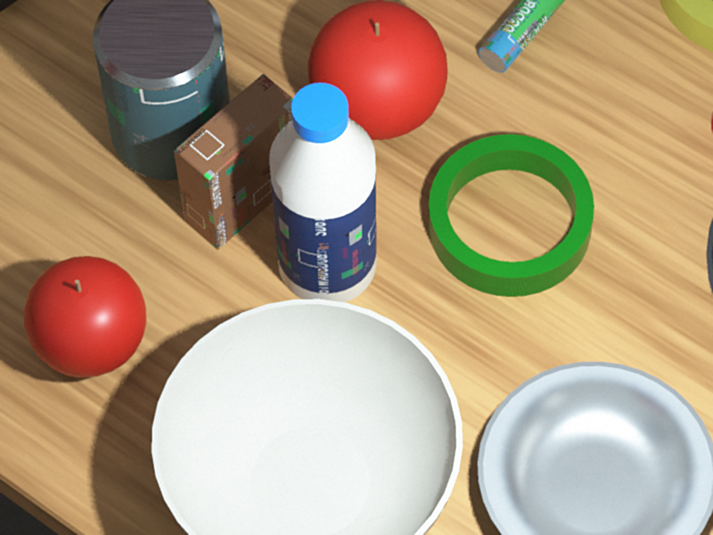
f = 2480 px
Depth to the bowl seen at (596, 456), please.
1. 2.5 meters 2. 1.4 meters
2
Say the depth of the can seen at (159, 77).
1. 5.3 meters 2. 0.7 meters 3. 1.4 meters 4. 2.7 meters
3
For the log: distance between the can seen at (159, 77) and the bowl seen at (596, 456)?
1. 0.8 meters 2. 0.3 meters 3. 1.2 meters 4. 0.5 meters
2
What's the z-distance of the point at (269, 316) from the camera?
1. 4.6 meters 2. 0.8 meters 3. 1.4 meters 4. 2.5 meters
3
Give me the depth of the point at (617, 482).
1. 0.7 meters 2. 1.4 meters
2
